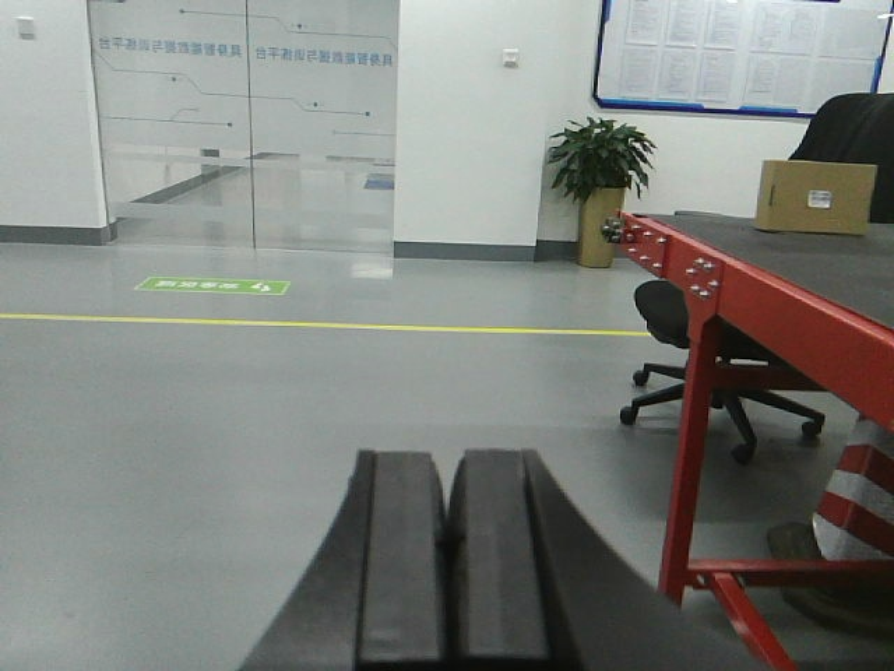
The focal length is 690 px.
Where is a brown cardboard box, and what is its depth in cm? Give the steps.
Position in the image: (808, 196)
Edge pixels: (814, 231), (817, 162)
Span in the image = √((817 - 814)² + (231 - 162)²) = 69 px
Physical span ≈ 14.3 cm
Distance from the camera = focal length · physical span / span in the image = 690 · 14.3 / 69 = 143.0 cm
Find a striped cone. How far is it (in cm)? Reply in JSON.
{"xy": [855, 510], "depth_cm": 145.5}
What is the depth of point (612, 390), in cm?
257.5
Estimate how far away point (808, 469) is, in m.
2.08
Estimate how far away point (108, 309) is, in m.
3.20
